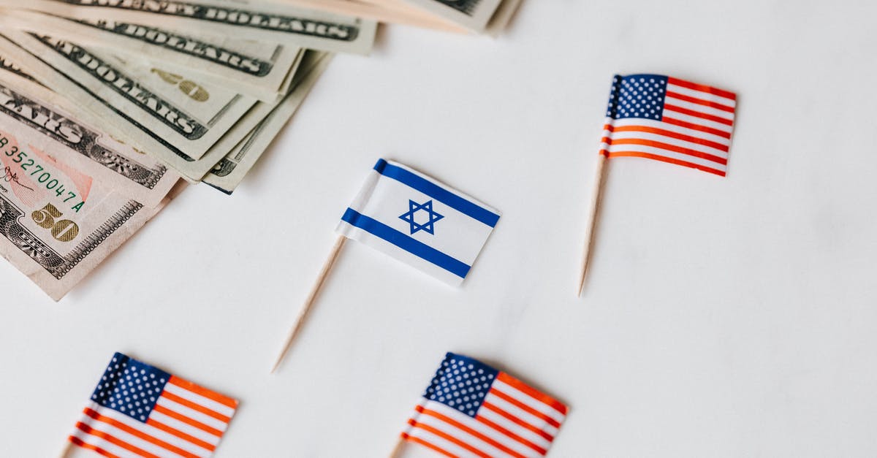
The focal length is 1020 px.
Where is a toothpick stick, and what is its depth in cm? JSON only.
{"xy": [592, 218], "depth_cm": 28.9}
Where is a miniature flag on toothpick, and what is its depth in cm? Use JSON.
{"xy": [409, 227], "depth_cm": 28.6}
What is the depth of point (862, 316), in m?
0.296
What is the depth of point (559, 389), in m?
0.288
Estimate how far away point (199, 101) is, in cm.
28.6
